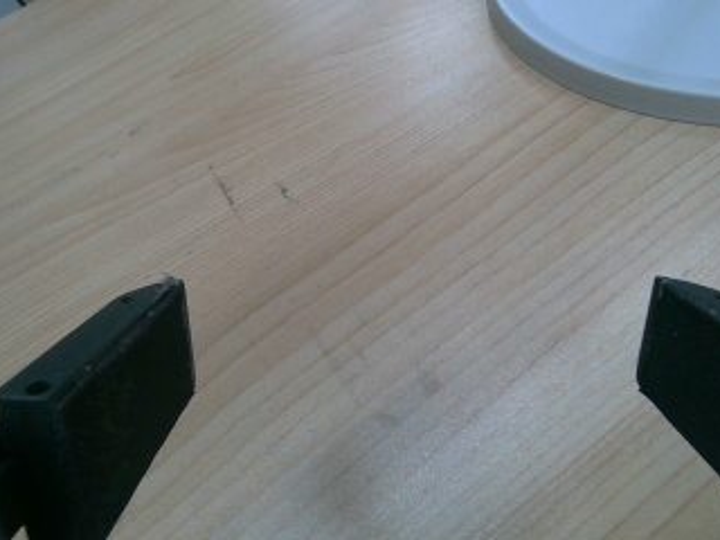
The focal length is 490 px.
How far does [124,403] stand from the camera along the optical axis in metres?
0.072

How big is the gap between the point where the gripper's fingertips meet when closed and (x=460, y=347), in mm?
48

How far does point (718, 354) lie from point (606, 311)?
0.248ft

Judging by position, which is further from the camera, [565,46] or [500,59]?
[500,59]

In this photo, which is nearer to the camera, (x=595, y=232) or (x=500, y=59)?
(x=595, y=232)

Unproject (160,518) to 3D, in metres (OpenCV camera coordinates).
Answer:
(-0.059, 0.074, 0.145)

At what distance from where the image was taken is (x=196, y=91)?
9.97 inches

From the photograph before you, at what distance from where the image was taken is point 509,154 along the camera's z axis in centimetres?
18.9

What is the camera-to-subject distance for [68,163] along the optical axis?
0.799ft

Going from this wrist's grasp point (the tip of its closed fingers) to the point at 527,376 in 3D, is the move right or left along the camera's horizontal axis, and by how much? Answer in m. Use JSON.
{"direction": "right", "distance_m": 0.039}

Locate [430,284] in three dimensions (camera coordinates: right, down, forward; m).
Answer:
(0.024, 0.005, 0.167)

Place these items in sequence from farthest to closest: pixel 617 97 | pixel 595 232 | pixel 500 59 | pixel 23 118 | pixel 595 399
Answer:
pixel 23 118 > pixel 500 59 > pixel 617 97 > pixel 595 232 > pixel 595 399

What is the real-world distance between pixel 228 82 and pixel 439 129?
11.8cm

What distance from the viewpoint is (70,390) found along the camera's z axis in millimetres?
61

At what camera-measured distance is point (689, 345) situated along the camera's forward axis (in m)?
0.082

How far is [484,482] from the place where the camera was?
132 millimetres

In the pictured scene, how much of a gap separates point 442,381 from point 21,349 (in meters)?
0.161

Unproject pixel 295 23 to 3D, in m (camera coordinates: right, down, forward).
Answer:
(-0.035, -0.135, 0.266)

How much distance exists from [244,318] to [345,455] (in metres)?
0.062

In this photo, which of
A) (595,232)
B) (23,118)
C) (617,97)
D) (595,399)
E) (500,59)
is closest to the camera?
(595,399)

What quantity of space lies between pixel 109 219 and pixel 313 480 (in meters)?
0.149

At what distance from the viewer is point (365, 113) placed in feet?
0.713

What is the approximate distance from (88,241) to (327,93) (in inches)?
4.95

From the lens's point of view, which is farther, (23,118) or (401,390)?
(23,118)

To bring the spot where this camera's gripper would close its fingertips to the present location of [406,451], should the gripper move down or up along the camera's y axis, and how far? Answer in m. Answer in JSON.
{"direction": "down", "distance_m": 0.045}

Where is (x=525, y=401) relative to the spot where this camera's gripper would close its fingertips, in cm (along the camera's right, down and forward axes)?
(3.8, 3.1, 2.7)

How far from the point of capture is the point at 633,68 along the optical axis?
0.599ft
